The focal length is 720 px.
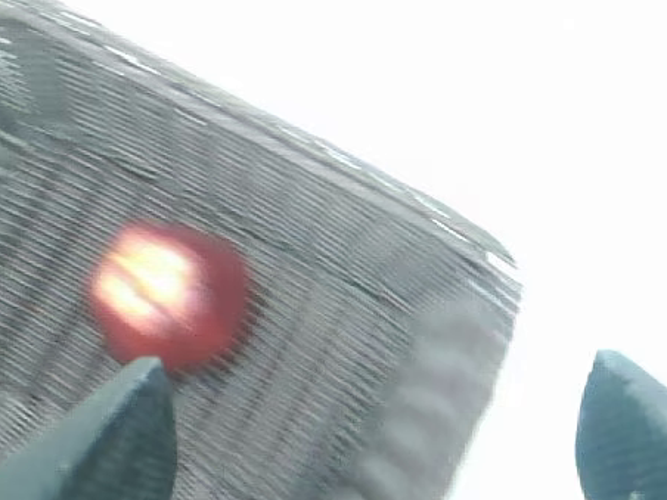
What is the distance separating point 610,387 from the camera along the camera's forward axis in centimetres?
10.5

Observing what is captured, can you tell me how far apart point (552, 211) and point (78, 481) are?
12.00 inches

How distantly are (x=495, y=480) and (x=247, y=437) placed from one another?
121 mm

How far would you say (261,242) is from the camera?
1.222 feet

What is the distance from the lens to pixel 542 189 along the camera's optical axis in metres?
0.356

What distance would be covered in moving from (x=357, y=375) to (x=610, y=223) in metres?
0.146

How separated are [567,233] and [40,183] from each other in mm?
266

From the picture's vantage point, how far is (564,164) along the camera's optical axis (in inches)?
14.05

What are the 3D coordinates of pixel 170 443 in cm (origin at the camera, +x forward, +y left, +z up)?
(11.9, 2.6, -3.1)

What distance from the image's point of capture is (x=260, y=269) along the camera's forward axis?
1.215 feet

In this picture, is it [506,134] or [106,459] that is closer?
[106,459]

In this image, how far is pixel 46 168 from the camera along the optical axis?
38.2 centimetres

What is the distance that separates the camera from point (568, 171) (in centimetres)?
35.6

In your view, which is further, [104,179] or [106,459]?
[104,179]

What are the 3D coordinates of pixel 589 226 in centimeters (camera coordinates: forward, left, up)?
(35.1, -12.7, 1.2)

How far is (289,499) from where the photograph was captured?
0.350 meters

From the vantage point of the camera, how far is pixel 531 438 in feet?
1.103

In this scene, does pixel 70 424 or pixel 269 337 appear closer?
pixel 70 424

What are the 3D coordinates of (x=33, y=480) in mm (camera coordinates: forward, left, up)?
(84, 33, -26)

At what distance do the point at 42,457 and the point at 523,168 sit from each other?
30.5 cm

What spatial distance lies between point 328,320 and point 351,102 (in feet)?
0.369
